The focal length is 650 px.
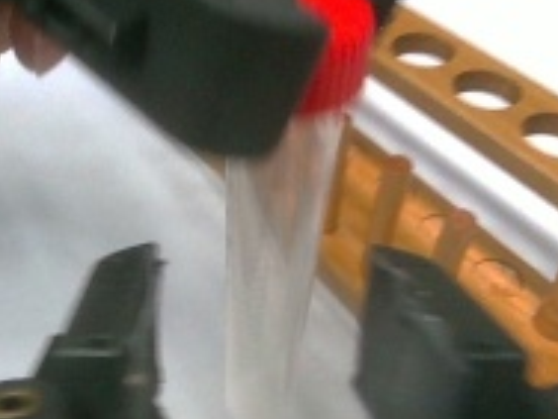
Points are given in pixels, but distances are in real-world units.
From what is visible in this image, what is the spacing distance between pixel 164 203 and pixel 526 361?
24.9 centimetres

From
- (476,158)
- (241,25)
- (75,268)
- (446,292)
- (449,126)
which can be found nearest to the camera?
(241,25)

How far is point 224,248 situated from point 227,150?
0.21 meters

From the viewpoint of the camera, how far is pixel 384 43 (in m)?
0.25

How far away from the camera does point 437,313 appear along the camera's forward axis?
0.09m

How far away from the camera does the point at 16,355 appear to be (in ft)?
0.80

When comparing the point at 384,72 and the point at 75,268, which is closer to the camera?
the point at 384,72

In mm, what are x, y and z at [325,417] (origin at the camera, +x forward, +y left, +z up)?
(235, -17, -76)

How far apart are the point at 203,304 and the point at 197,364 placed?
0.03 m

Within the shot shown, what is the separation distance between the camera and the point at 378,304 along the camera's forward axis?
100 millimetres

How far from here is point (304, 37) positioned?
73 mm

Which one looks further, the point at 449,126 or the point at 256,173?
the point at 449,126

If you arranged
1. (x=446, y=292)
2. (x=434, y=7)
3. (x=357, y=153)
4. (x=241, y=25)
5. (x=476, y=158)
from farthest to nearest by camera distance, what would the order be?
(x=434, y=7) > (x=476, y=158) > (x=357, y=153) > (x=446, y=292) > (x=241, y=25)

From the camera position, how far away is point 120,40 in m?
0.07

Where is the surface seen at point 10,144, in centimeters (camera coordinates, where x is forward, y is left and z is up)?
(33.5, 14.4, 3.5)

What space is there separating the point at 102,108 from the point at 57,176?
5.9cm

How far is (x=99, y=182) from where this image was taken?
31.8 centimetres

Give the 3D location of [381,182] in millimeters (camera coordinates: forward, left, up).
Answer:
(229, -34, 9)

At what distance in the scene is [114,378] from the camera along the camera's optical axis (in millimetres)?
74

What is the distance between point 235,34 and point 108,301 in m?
0.04

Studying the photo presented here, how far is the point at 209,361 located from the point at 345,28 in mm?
188

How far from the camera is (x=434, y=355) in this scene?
80mm
